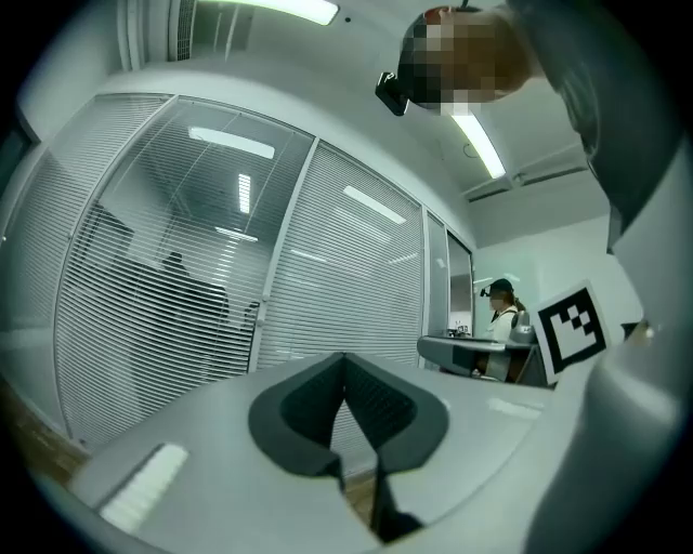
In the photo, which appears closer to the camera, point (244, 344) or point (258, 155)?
point (244, 344)

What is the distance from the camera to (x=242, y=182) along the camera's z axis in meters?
0.720

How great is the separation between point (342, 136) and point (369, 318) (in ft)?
5.073

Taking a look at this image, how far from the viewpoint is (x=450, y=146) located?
203.0cm

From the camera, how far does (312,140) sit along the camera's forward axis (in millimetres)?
1016

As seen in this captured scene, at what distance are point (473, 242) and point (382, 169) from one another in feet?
7.561

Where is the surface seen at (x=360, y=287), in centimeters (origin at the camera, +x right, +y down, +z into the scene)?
(7.8, 7.2, 100.6)

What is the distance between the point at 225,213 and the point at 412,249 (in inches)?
53.93

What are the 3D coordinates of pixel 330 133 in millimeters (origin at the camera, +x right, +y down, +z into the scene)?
(-143, -1226, 1141)

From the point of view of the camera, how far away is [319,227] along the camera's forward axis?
932mm

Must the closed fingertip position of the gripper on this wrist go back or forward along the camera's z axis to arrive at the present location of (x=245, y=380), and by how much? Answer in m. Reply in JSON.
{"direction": "back", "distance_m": 0.048}

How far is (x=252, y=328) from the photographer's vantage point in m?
0.648

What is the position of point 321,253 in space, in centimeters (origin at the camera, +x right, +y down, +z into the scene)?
(-14.8, -12.4, 90.5)

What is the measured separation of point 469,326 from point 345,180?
2.491m

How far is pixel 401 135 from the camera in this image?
1.831 metres

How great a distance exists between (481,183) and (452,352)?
13.414 ft

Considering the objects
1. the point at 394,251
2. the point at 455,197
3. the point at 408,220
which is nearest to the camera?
the point at 394,251

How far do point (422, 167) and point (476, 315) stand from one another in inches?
91.73

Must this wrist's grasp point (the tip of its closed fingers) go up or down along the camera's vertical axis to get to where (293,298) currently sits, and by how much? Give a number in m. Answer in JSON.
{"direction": "down", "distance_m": 0.058}

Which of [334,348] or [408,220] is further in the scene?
[408,220]

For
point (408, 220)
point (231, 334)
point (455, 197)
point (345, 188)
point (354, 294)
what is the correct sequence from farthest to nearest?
point (455, 197) > point (408, 220) > point (345, 188) > point (354, 294) > point (231, 334)

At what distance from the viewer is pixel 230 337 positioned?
588 mm

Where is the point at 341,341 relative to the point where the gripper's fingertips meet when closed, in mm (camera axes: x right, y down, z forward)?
(-41, 314, 763)

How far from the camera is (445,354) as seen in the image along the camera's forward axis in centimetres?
14.4

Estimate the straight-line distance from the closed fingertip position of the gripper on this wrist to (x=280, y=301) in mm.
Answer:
716

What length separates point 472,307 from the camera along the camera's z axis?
2132 mm

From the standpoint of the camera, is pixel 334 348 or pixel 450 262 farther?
pixel 450 262
